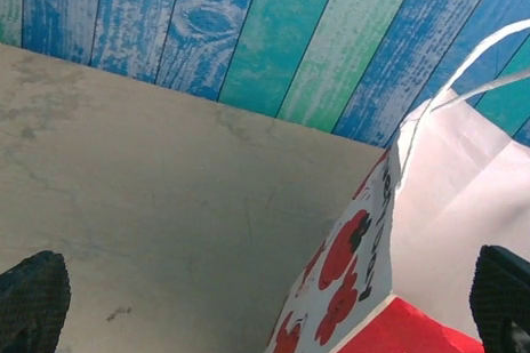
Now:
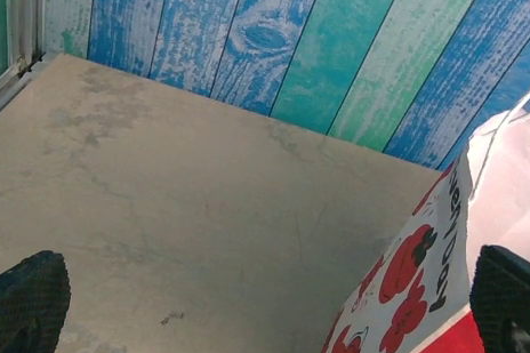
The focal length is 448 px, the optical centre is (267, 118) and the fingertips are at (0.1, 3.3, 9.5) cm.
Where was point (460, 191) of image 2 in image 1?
[391, 178]
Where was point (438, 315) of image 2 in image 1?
[365, 305]
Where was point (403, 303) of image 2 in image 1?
[338, 290]
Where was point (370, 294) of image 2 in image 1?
[312, 279]
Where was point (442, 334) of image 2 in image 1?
[369, 323]
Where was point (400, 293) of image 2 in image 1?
[336, 279]
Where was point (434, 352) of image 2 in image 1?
[362, 340]
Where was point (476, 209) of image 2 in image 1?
[407, 195]
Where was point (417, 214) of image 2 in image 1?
[357, 198]
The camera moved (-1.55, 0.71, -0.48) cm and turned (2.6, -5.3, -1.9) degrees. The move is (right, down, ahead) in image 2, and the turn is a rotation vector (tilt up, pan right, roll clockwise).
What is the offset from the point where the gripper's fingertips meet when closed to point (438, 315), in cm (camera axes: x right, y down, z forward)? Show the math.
In image 1: (365, 305)
Lens distortion: small
Without the rotation = (365, 305) rotated by (-2.6, 5.3, 1.9) degrees = (405, 338)
Shift in x = 405 - 438 = -33 px
Pixels from centre = 405 - 267 = 138 px
Depth = (focal length · move right - pixels from centre · move ahead) / shift = (448 · (-1.55) - 138 · (-0.48)) / (-33) = (-694.4 - (-66.24)) / (-33) = -628.16 / (-33) = 19.0 cm
Right of the camera ≈ 7.3 cm
Down from the camera ≈ 8.5 cm
Offset = (right, down, depth) - fingertips = (7.3, 8.5, 19.0) - (0.1, 3.3, 9.5) = (7.2, 5.2, 9.5) cm
Between the fingers? no
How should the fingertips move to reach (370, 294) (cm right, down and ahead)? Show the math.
In image 1: (312, 279)
Lens distortion: small, but the shift is too small to rely on once the turn is undone
Depth ≈ 30.1 cm
Right of the camera = (x - centre x) · depth / focal length = (370 - 267) · 30.1 / 448 = 6.9 cm
Down from the camera = (y - centre y) · depth / focal length = (294 - 118) · 30.1 / 448 = 11.8 cm
Offset = (right, down, depth) - fingertips = (6.9, 11.8, 30.1) - (0.1, 3.3, 9.5) = (6.8, 8.5, 20.6) cm
Between the fingers? no
